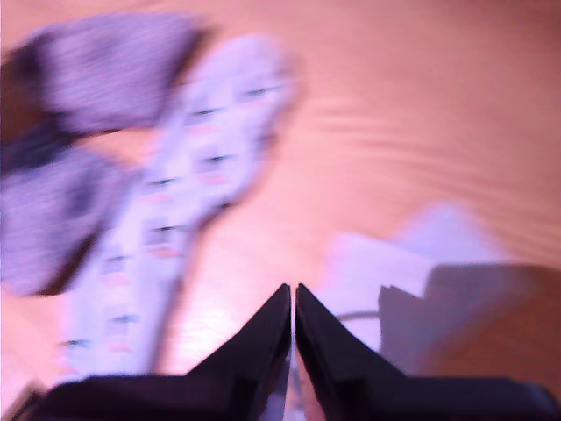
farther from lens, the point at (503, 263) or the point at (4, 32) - the point at (4, 32)
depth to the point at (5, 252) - 10.2 inches
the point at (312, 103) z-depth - 11.8 inches
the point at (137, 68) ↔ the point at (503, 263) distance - 11.2 inches
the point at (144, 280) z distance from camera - 10.7 inches
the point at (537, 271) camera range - 10.0 inches
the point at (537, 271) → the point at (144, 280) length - 10.2 inches
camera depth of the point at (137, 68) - 11.4 inches
